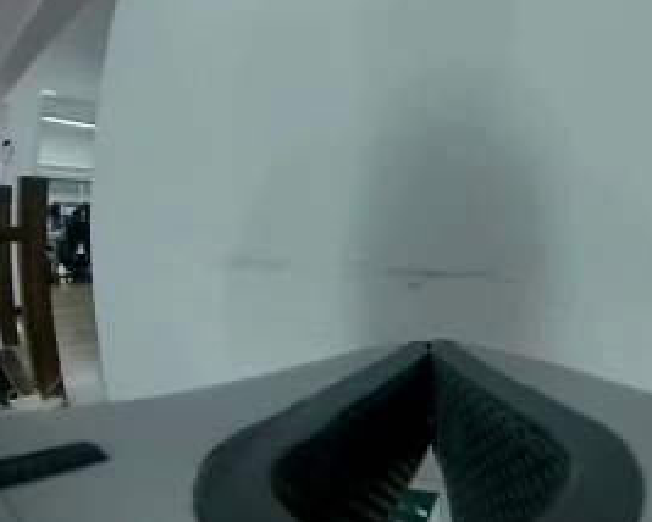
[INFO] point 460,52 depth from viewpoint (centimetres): 36.5
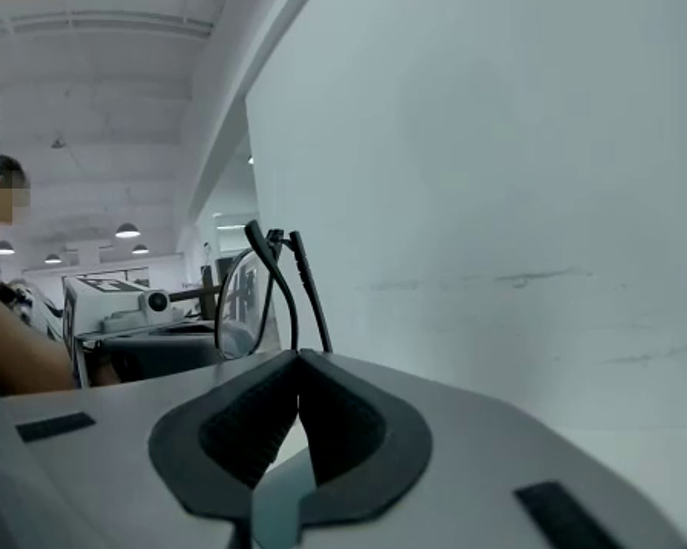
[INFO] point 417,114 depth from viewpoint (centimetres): 42.0
